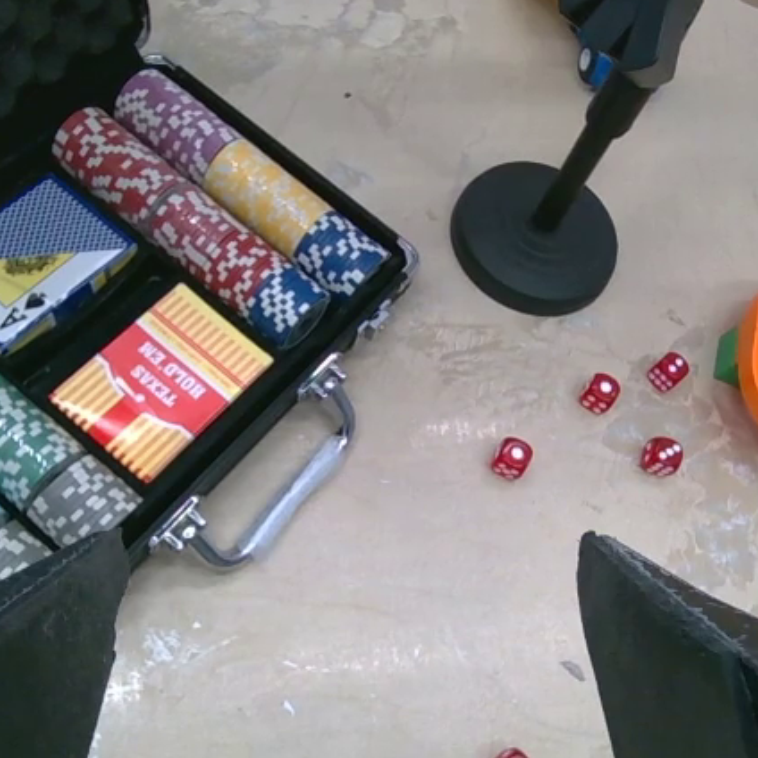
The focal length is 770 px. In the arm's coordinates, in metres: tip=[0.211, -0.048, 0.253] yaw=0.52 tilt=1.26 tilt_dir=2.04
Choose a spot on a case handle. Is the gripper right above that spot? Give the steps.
Case handle: at (276, 505)
Going straight down, the gripper lands at: (278, 675)
Offset right in the picture ~ -0.007 m
Offset up in the picture ~ 0.081 m
Picture right, in the arm's axes = (cos(yaw), sin(yaw)) = (cos(0.52), sin(0.52)) = (0.868, 0.497)
Picture up, in the arm's axes = (-sin(yaw), cos(yaw)) = (-0.497, 0.868)
Move = offset right * picture right + offset up * picture up = -0.007 * (0.868, 0.497) + 0.081 * (-0.497, 0.868) = (-0.046, 0.067) m
Goal = tip + move = (0.211, -0.048) + (-0.046, 0.067) = (0.165, 0.019) m
Distance to move = sqrt((-0.046)**2 + 0.067**2) = 0.081 m
Lined up (within 0.02 m)? 0.081 >= 0.02, so no
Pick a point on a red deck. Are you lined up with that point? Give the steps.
Red deck: at (161, 381)
Going straight down, the gripper lands at: (278, 675)
Offset right in the picture ~ -0.069 m
Offset up in the picture ~ 0.135 m
Picture right, in the arm's axes = (cos(yaw), sin(yaw)) = (cos(0.52), sin(0.52)) = (0.868, 0.497)
Picture up, in the arm's axes = (-sin(yaw), cos(yaw)) = (-0.497, 0.868)
Move = offset right * picture right + offset up * picture up = -0.069 * (0.868, 0.497) + 0.135 * (-0.497, 0.868) = (-0.127, 0.083) m
Goal = tip + move = (0.211, -0.048) + (-0.127, 0.083) = (0.084, 0.035) m
Distance to move = sqrt((-0.127)**2 + 0.083**2) = 0.152 m
Lined up (within 0.02 m)? 0.152 >= 0.02, so no
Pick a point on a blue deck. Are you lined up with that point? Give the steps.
Blue deck: at (22, 261)
Going straight down, the gripper lands at: (278, 675)
Offset right in the picture ~ -0.146 m
Offset up in the picture ~ 0.194 m
Picture right, in the arm's axes = (cos(yaw), sin(yaw)) = (cos(0.52), sin(0.52)) = (0.868, 0.497)
Picture up, in the arm's axes = (-sin(yaw), cos(yaw)) = (-0.497, 0.868)
Move = offset right * picture right + offset up * picture up = -0.146 * (0.868, 0.497) + 0.194 * (-0.497, 0.868) = (-0.223, 0.096) m
Goal = tip + move = (0.211, -0.048) + (-0.223, 0.096) = (-0.012, 0.048) m
Distance to move = sqrt((-0.223)**2 + 0.096**2) = 0.243 m
Lined up (within 0.02 m)? 0.243 >= 0.02, so no
